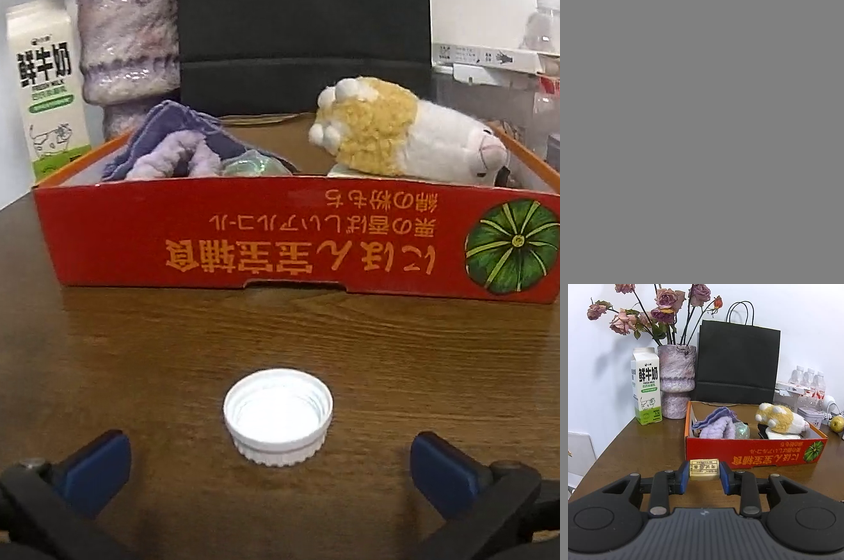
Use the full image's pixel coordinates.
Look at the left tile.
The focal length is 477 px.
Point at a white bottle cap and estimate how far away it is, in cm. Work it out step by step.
Location: (279, 426)
Endpoints: (223, 417), (332, 417)
Span in pixels = 332 - 223 = 109 px
True span: about 4.0 cm
Depth = focal length * true span / span in pixels = 477 * 4.0 / 109 = 17.5 cm
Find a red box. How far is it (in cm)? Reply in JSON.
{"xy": [305, 246], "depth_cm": 26.0}
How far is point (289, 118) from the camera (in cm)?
42.9
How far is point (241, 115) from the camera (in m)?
0.455
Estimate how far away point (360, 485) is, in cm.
16.5
